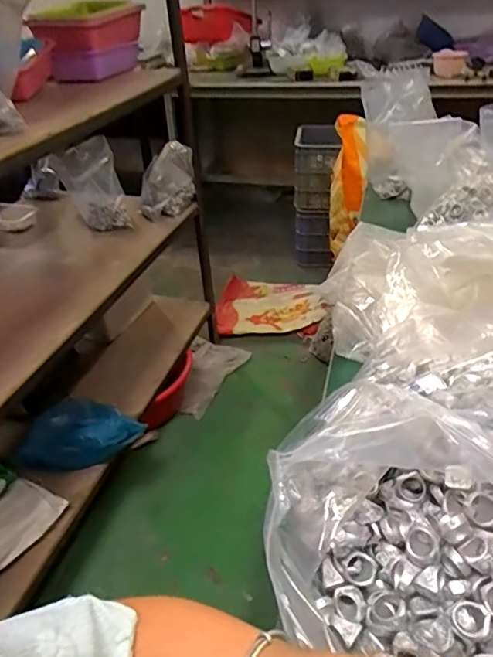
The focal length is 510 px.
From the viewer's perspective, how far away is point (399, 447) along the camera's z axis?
0.45 metres

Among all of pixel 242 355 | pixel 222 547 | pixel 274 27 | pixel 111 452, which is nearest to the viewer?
pixel 111 452

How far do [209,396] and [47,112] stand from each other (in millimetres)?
959

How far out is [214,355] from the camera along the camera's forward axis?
1.85 m

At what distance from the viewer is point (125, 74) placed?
135.0cm

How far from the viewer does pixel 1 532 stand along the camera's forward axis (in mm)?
1075

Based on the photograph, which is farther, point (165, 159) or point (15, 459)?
point (165, 159)

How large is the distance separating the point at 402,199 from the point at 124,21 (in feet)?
2.50

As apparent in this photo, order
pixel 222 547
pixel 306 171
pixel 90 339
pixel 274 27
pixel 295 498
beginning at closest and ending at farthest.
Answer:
pixel 295 498, pixel 222 547, pixel 90 339, pixel 306 171, pixel 274 27

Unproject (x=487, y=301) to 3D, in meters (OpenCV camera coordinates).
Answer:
(0.322, -0.036, 0.685)

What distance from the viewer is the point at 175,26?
124.2cm

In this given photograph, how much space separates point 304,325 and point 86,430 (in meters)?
0.97

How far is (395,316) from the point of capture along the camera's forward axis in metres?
0.70

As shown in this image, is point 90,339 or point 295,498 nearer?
point 295,498

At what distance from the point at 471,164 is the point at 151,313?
1083mm

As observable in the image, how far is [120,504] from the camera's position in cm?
144.2

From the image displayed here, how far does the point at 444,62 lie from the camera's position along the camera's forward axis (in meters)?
2.08

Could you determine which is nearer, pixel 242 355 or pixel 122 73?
pixel 122 73

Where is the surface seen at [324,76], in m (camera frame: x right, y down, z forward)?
(0.325, -1.056, 2.145)

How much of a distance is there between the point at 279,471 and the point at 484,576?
177 mm

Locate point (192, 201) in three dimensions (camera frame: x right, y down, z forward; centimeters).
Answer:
(-15.8, -36.8, 148.3)

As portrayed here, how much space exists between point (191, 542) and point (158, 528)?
3.88 inches

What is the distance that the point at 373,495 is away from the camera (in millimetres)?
492
